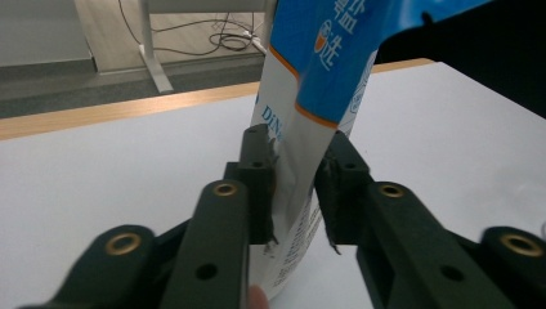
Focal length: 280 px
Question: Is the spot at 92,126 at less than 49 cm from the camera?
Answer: Yes

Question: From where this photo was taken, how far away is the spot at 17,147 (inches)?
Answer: 8.8 in

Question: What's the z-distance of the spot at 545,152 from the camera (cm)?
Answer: 36.9 cm

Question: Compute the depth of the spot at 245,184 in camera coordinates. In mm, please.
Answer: 82 mm

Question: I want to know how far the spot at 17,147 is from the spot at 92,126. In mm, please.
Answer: 54 mm

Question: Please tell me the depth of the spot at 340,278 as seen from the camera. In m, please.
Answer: 0.193 m

